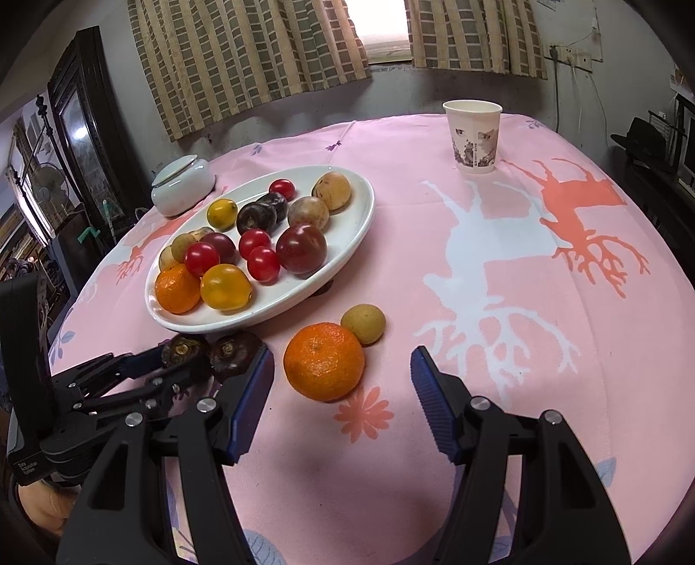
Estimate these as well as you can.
Q: If you walked around to the far side and faced the camera, would the orange seen at [324, 357] be on your right or left relative to the paper cup?
A: right
Q: Which way, right or left in the camera view, would the orange seen at [324, 357] need to slide to close the horizontal gap with the paper cup?
A: right
Q: Suppose a depth sensor read the paper cup as exactly as far away as the dark fruit seen at [233, 353], and the reading for the dark fruit seen at [233, 353] was accurate. Was the reading for the paper cup too high or too low?
A: too low
